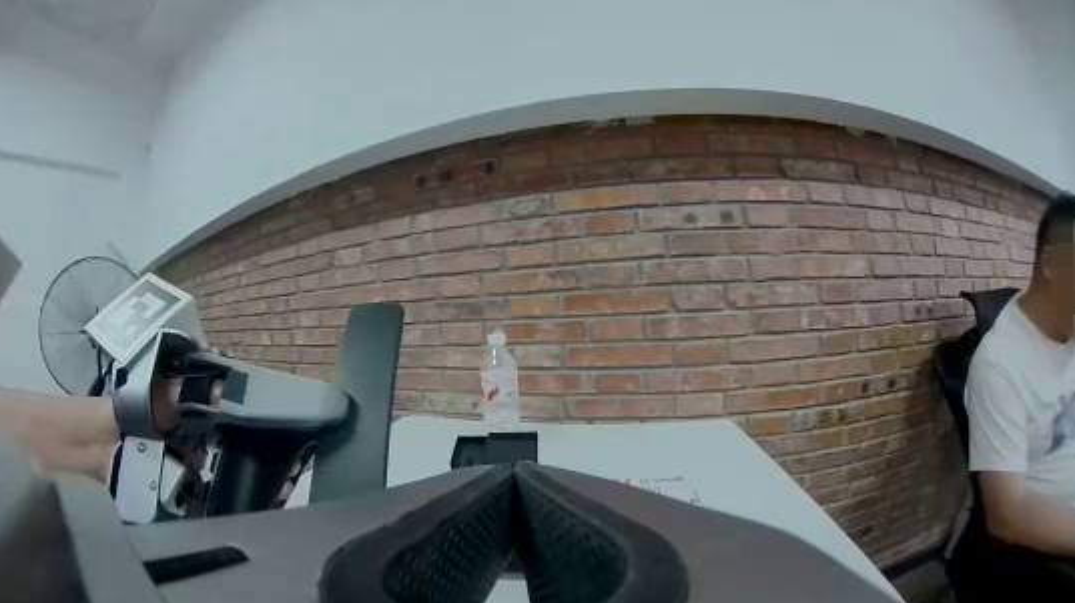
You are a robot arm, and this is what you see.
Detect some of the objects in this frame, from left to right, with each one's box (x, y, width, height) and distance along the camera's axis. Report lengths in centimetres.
- black box: [451, 433, 87, 36]; 39.1 cm
- clear plastic bottle: [479, 331, 40, 102]; 54.4 cm

